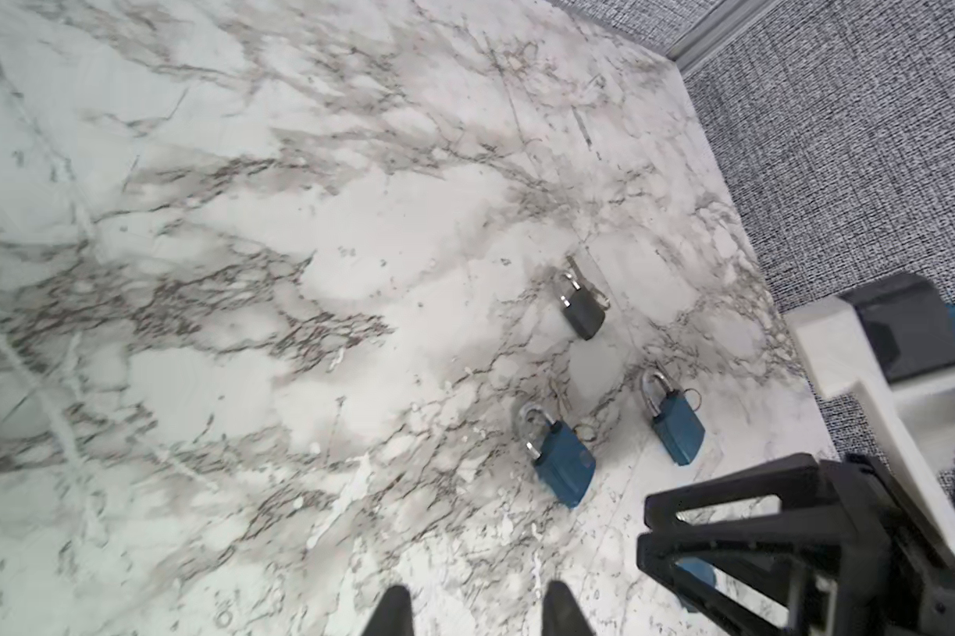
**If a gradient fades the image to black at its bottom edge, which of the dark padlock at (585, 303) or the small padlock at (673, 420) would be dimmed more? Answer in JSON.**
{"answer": "the small padlock"}

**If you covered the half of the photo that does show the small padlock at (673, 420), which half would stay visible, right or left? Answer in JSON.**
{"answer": "left"}

